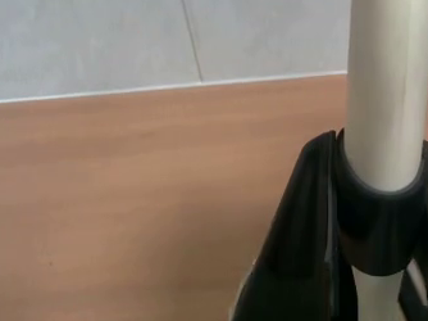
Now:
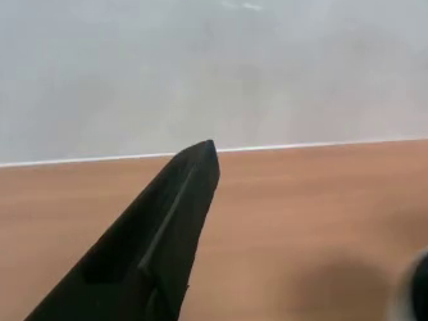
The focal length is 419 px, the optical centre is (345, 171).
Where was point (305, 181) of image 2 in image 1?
[253, 113]
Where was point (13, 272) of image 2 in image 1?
out of view
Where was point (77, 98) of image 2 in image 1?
out of view
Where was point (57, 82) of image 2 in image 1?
out of view
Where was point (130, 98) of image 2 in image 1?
[16, 8]
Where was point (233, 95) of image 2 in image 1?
[153, 2]
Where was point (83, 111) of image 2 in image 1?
out of view
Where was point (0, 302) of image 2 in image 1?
out of view
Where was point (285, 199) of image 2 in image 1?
[221, 135]
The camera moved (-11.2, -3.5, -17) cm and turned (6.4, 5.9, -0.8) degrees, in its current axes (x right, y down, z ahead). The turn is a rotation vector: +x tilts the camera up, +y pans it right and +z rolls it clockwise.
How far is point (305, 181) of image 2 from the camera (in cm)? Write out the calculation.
Match in image 1: (253, 113)
Lens distortion: small
Corrected for the turn = (253, 113) rotated by (-6.4, -5.9, 0.8) degrees = (208, 158)
Disparity in x = 208 − 305 = -97 px
Pixels from centre = 208 − 345 = -137 px
Depth = (focal length × move right − pixels from centre × move ahead) / disparity = (419 × (-11.2) − (-137) × (-17)) / (-97) = (-4692.8 − 2329) / (-97) = -7021.8 / (-97) = 72.4 cm
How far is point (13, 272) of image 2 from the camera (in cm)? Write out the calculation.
Match in image 1: out of view, so can't triangulate
Depth ≈ 50.4 cm
